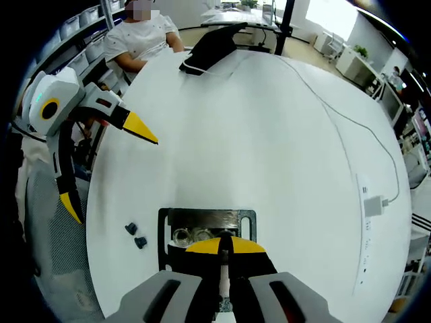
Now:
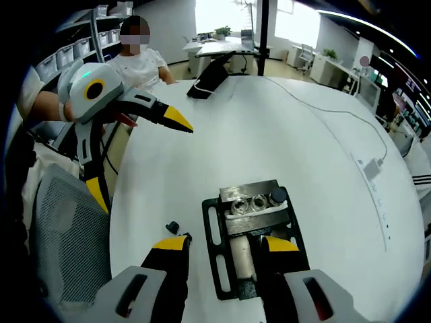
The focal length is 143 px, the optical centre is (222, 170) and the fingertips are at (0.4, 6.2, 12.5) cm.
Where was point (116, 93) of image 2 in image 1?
[75, 101]
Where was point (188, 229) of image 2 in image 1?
[145, 232]
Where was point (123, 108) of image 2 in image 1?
[87, 113]
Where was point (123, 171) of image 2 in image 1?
[101, 158]
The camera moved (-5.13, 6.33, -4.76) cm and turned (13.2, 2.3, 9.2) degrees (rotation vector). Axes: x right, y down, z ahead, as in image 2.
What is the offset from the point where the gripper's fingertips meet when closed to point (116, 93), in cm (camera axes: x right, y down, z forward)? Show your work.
Match in image 1: (75, 101)
Lens distortion: significant, but it mostly cancels in the depth
With the camera's turn undone = (75, 101) rotated by (-13.2, -2.3, -9.2) degrees = (66, 160)
Parallax in y = 160 - 93 = 67 px
Pixels from centre = 160 - 170 = -10 px
Depth = (focal length * move down - pixels from centre * move ahead) / parallax = (143 * 6.33 - (-10) * (-4.76)) / 67 = (905.19 - 47.6) / 67 = 857.59 / 67 = 12.8 cm
Right of the camera ~ -14.0 cm
Down from the camera ~ -10.2 cm
Offset = (right, down, depth) - fingertips = (-14.0, -10.2, 12.8) - (0.4, 6.2, 12.5) = (-14.4, -16.4, 0.3) cm
Between the fingers? no
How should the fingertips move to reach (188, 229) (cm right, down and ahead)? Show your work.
Match in image 1: (145, 232)
Lens distortion: too large to triangulate
Estimated depth ~ 19.3 cm
Right of the camera ~ -5.0 cm
Down from the camera ~ 8.6 cm
Offset = (right, down, depth) - fingertips = (-5.0, 8.6, 19.3) - (0.4, 6.2, 12.5) = (-5.4, 2.4, 6.8) cm
Between the fingers? no
